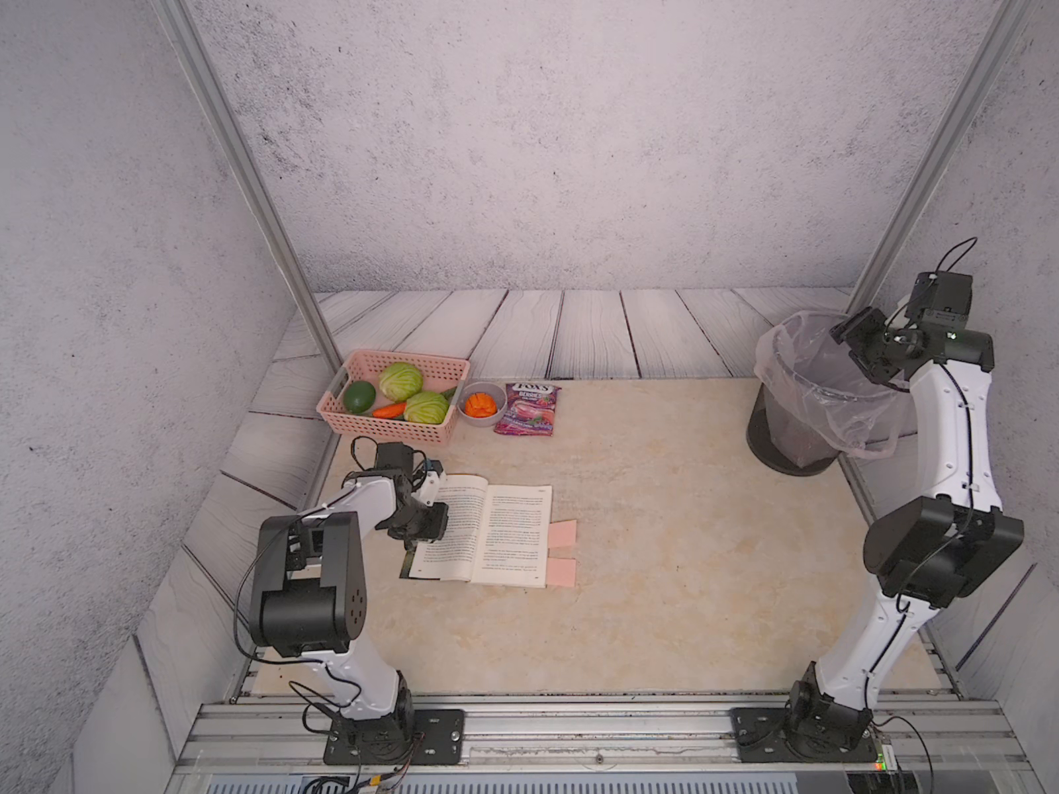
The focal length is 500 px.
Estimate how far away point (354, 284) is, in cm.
106.6
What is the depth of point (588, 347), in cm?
119.2
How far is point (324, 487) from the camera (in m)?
1.050
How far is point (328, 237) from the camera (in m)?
0.984
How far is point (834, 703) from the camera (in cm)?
63.5
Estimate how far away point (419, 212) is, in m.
0.950
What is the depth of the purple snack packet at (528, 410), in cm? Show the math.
True span: about 12.4 cm
Edge pixels: (502, 405), (555, 415)
Span in pixels = sqrt((555 - 502)^2 + (415 - 405)^2) = 54 px
Distance = focal length * true span / span in pixels = 500 * 12.4 / 54 = 114.8 cm
